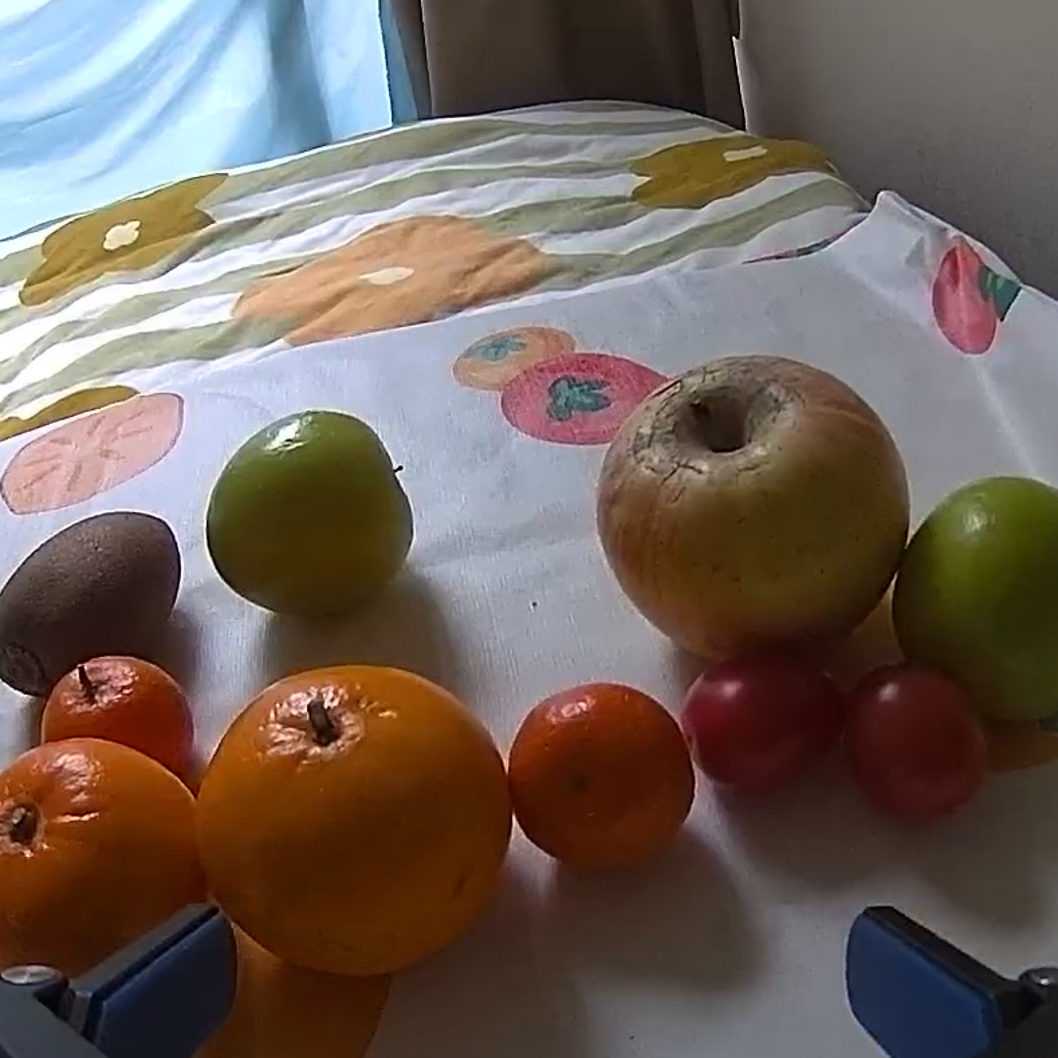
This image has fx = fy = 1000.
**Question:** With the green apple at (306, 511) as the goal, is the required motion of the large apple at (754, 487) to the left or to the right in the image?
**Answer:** Left

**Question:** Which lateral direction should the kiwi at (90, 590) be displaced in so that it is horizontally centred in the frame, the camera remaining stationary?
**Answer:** Right

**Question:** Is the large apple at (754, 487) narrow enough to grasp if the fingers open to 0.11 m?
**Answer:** Yes

